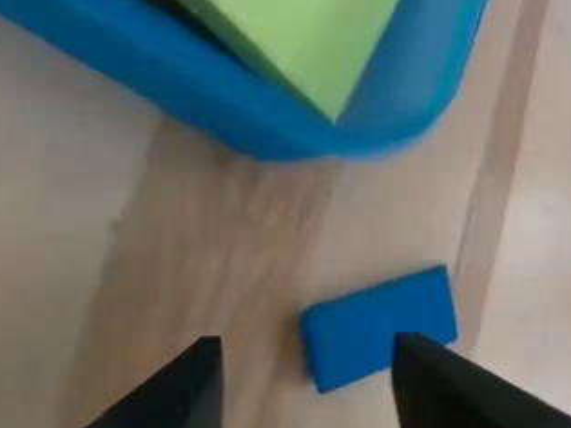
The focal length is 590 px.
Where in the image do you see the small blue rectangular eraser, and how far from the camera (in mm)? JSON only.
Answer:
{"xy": [381, 325], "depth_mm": 149}

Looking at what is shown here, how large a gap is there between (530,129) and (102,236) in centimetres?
13.8

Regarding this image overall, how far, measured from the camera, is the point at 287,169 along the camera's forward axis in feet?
0.475

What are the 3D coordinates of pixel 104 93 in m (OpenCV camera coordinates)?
(-0.038, -0.025, 0.124)

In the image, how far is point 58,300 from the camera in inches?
4.55

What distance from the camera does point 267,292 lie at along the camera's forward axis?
13.9cm

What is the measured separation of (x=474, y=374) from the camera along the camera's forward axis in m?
0.086

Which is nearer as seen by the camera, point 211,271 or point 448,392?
point 448,392

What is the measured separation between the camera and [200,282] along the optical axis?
5.15 inches

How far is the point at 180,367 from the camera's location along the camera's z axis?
3.42 inches

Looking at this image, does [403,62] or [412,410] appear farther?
[403,62]

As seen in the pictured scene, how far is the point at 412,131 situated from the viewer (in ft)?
0.423

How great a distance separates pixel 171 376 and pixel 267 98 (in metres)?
0.057

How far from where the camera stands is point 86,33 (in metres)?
0.107

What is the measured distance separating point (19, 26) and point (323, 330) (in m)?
0.094

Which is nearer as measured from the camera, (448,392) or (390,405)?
(448,392)

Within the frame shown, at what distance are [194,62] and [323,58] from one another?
28 mm

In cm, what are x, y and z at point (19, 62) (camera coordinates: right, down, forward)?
(-5.3, -3.0, 11.6)
